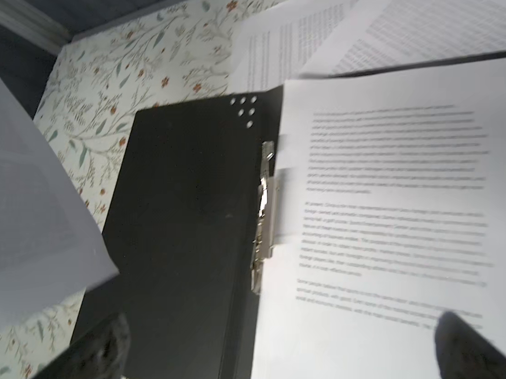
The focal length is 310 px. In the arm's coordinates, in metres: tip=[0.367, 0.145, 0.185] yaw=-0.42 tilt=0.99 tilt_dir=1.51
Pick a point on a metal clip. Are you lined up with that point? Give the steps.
Metal clip: at (263, 244)
Spot straight below the gripper: (385, 314)
Gap right in the image ≈ -0.103 m
Gap up in the image ≈ 0.056 m
Image right, in the arm's axes = (cos(yaw), sin(yaw)) = (cos(-0.42), sin(-0.42)) = (0.913, -0.408)
Image up, in the arm's axes = (-sin(yaw), cos(yaw)) = (0.408, 0.913)
Move = gap right · image right + gap up · image up = -0.103 · (0.913, -0.408) + 0.056 · (0.408, 0.913) = (-0.071, 0.093) m
Goal = tip + move = (0.367, 0.145) + (-0.071, 0.093) = (0.296, 0.238) m
Length of the move = √((-0.071)² + 0.093²) = 0.117 m
Lined up (within 0.02 m)? 0.117 ≥ 0.02, so no
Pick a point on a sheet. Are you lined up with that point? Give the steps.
Sheet: at (413, 226)
Spot straight below the gripper: (385, 314)
Gap right in the image ≈ 0.030 m
Gap up in the image ≈ 0.058 m
Image right, in the arm's axes = (cos(yaw), sin(yaw)) = (cos(-0.42), sin(-0.42)) = (0.913, -0.408)
Image up, in the arm's axes = (-sin(yaw), cos(yaw)) = (0.408, 0.913)
Move = gap right · image right + gap up · image up = 0.030 · (0.913, -0.408) + 0.058 · (0.408, 0.913) = (0.051, 0.041) m
Goal = tip + move = (0.367, 0.145) + (0.051, 0.041) = (0.418, 0.186) m
Length of the move = √(0.051² + 0.041²) = 0.065 m
Lined up (within 0.02 m)? 0.065 ≥ 0.02, so no
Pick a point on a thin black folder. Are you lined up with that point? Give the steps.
Thin black folder: at (184, 208)
Spot straight below the gripper: (385, 314)
Gap right in the image ≈ -0.217 m
Gap up in the image ≈ 0.106 m
Image right, in the arm's axes = (cos(yaw), sin(yaw)) = (cos(-0.42), sin(-0.42)) = (0.913, -0.408)
Image up, in the arm's axes = (-sin(yaw), cos(yaw)) = (0.408, 0.913)
Move = gap right · image right + gap up · image up = -0.217 · (0.913, -0.408) + 0.106 · (0.408, 0.913) = (-0.155, 0.185) m
Goal = tip + move = (0.367, 0.145) + (-0.155, 0.185) = (0.212, 0.330) m
Length of the move = √((-0.155)² + 0.185²) = 0.241 m
Lined up (within 0.02 m)? 0.241 ≥ 0.02, so no
